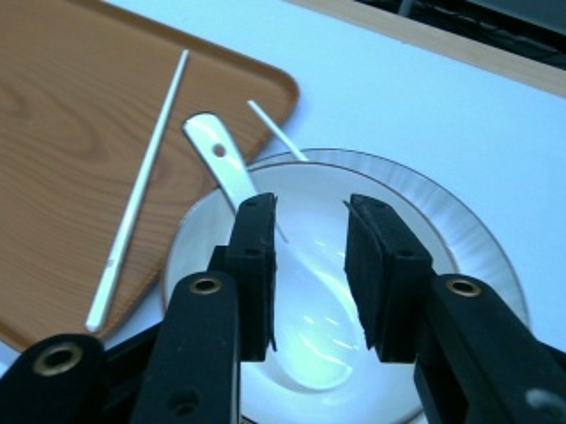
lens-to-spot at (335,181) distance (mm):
180
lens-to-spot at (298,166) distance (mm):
177
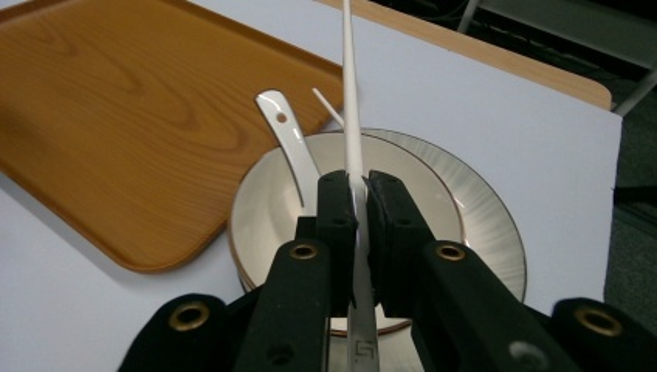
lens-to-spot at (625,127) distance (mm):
1386
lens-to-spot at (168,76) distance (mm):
330
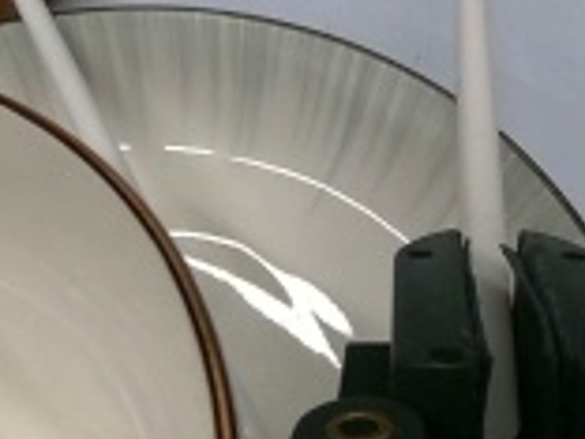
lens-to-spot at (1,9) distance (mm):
202
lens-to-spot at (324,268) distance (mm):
159
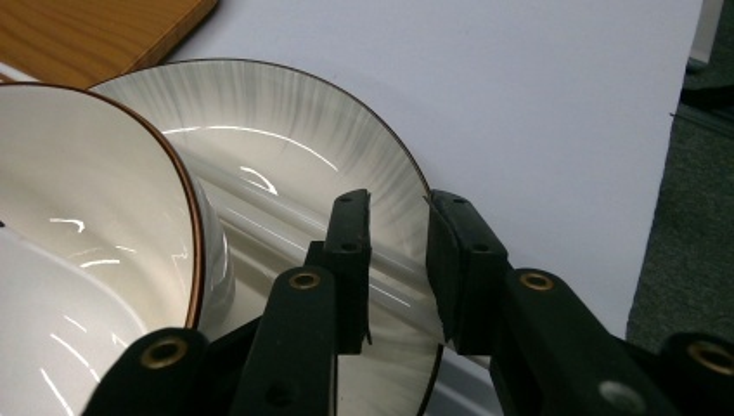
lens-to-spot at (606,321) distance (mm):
142
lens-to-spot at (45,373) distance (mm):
106
